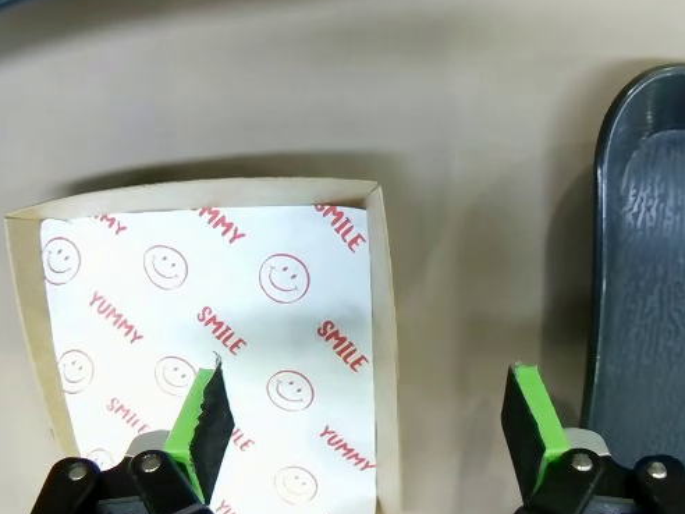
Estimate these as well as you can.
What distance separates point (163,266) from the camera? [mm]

174 millimetres, roughly.

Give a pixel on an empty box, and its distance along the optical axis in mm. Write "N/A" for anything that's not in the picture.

(210,347), 180 millimetres

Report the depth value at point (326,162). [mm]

That's 162 millimetres.

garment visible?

no

